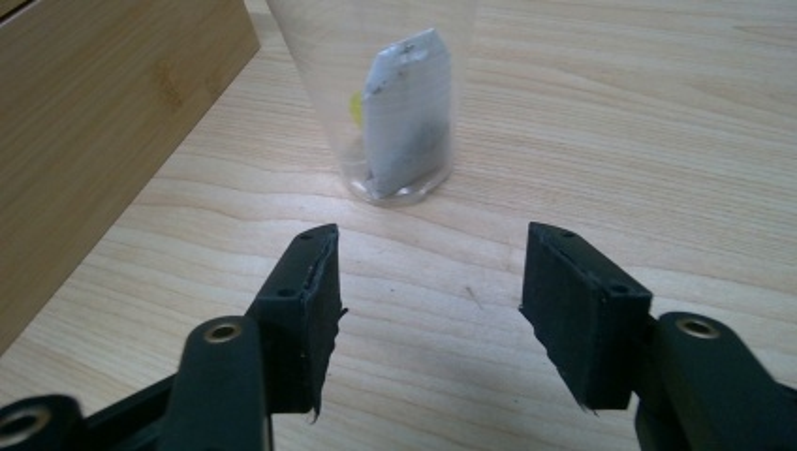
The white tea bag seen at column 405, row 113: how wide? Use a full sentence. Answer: The real width of the white tea bag seen at column 405, row 113 is roughly 3.0 cm.
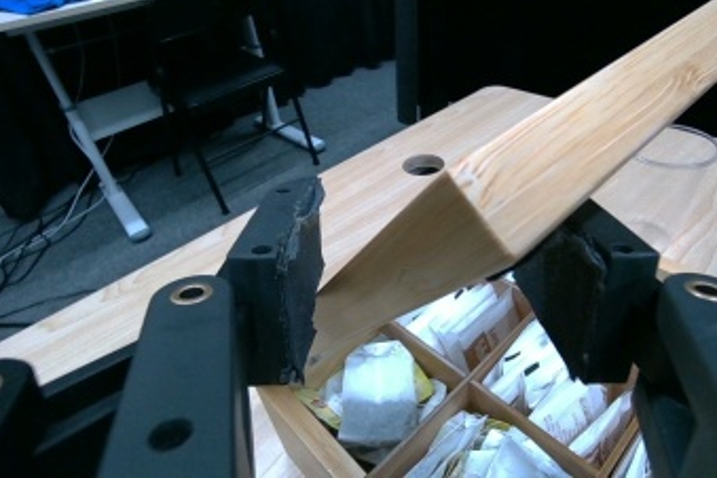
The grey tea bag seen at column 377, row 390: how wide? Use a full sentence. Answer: The real width of the grey tea bag seen at column 377, row 390 is roughly 3.7 cm.
